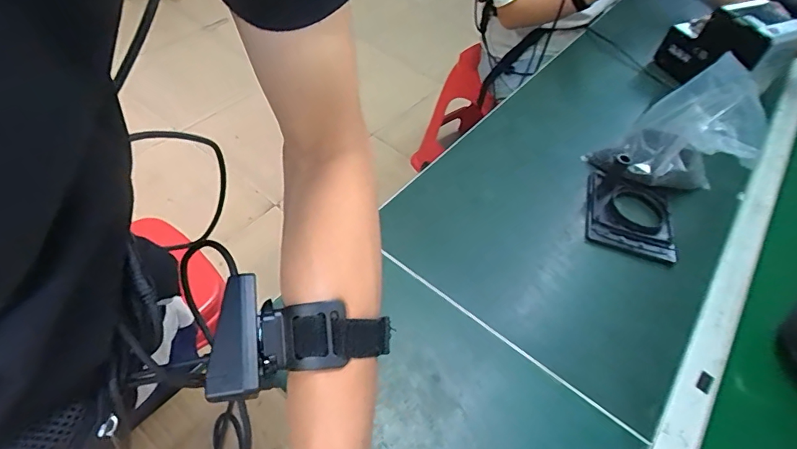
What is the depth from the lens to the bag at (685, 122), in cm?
68.3
